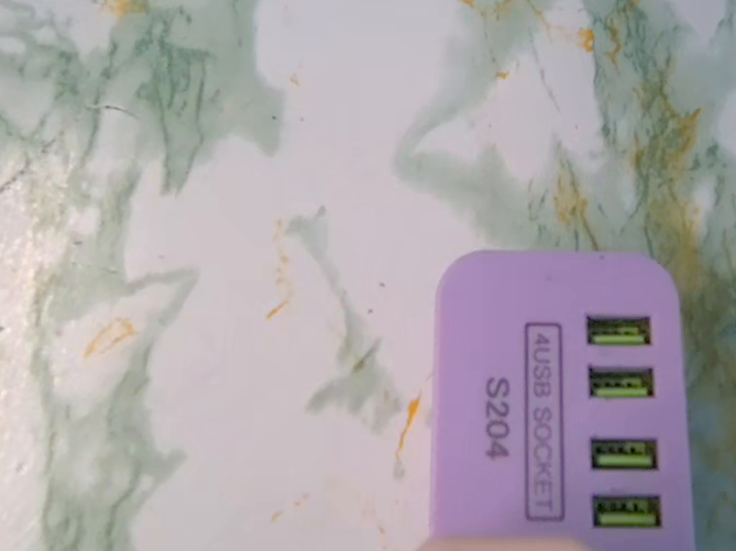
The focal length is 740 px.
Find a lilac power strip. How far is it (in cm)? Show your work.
Pixel: (558, 386)
Edges: (435, 466), (690, 466)
Size in pixels = 690 - 435 = 255 px
Real size ≈ 4.6 cm
Depth = focal length × real size / size in pixels = 740 × 4.6 / 255 = 13.3 cm
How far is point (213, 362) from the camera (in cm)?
17.0
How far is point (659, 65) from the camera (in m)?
0.198
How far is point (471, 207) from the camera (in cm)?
18.4
